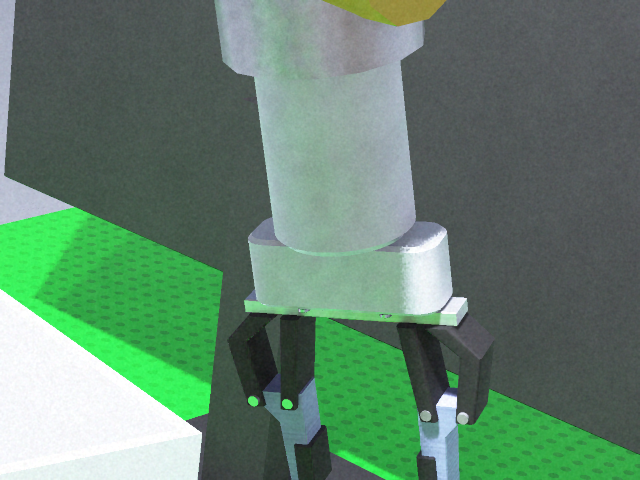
What's the distance to the spot at pixel (237, 442) from the camera position?
126 cm
Where along the depth axis is the spot at pixel (428, 361), counting from the camera?
74 cm
Would you say the spot at pixel (36, 370) sits under 200 cm away from the camera? Yes or no?
yes
Is the camera closer to the spot at pixel (331, 416) than to the spot at pixel (452, 461)? Yes or no?
no
Is the distance from the camera to the spot at pixel (61, 63) greater than the distance to the spot at pixel (206, 321)? Yes or no?
no
How long would a straight line from the spot at pixel (36, 370) to the spot at pixel (331, 416) be?
50 cm
Distance, the spot at pixel (452, 461) to the spot at pixel (428, 361)?
5 cm
